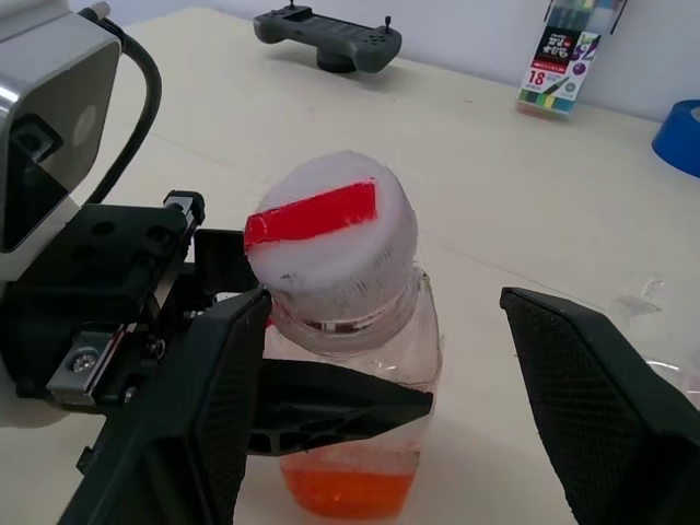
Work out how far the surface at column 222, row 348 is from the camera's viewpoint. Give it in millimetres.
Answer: 69
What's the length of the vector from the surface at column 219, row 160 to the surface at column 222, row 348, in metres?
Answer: 0.386
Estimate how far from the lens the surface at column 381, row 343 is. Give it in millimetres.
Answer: 115
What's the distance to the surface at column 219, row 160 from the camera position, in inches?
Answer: 16.6
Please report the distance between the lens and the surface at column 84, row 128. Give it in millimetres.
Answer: 108
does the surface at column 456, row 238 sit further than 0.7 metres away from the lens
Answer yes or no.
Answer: no
